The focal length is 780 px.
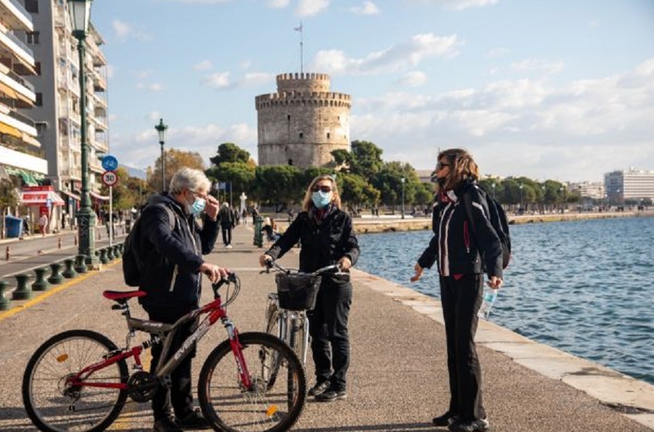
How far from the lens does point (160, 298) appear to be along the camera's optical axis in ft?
16.8

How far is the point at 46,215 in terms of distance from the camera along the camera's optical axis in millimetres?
48703

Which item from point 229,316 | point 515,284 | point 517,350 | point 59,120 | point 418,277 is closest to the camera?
point 418,277

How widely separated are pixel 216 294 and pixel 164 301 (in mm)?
348

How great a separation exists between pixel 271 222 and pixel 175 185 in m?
14.8

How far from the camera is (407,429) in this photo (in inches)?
205

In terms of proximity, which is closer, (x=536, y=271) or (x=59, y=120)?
(x=536, y=271)

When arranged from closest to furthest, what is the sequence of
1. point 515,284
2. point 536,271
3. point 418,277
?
point 418,277 < point 515,284 < point 536,271

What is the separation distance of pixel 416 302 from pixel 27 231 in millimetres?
39063

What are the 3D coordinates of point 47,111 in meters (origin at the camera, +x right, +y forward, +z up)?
(-21.34, 59.07, 7.96)

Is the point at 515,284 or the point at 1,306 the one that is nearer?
the point at 1,306

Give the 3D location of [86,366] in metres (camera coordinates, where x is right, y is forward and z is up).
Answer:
(-1.61, 5.19, -1.01)

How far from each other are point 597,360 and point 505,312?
5.64 meters

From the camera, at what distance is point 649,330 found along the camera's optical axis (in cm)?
1644

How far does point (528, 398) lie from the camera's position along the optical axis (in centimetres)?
599

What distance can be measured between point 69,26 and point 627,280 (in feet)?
168

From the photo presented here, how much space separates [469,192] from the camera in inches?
214

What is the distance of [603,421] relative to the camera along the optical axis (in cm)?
531

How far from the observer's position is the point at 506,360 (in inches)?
298

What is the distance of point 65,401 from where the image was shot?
17.3 feet

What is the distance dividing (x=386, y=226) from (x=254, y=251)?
52.9 metres

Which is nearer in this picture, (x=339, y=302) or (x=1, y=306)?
(x=339, y=302)

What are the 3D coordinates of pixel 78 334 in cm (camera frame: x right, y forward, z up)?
(-165, 514, -79)
